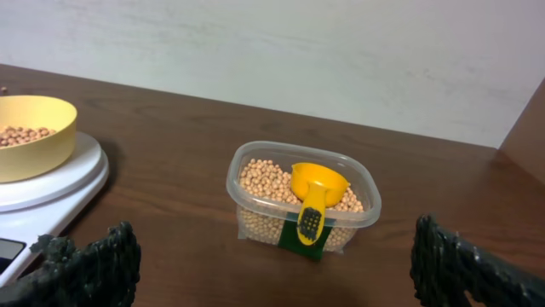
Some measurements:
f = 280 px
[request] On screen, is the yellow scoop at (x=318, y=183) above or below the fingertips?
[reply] above
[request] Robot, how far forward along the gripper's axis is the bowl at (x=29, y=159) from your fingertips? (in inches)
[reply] 6.0 in
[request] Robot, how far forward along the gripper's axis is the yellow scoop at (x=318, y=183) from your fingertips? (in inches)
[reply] 8.1 in
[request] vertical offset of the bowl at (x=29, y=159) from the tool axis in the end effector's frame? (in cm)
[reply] down: 3.9 cm
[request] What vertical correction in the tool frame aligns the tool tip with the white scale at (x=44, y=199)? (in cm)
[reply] down: 7.9 cm
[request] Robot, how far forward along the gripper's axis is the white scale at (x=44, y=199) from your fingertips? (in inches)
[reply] 5.7 in
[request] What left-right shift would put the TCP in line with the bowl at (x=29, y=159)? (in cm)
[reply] left: 22.1 cm
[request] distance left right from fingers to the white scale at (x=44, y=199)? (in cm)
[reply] left: 21.7 cm
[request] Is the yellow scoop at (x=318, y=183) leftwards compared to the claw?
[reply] no
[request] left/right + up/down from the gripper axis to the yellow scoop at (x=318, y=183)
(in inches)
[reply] right: 2.2 in; down: 3.8 in
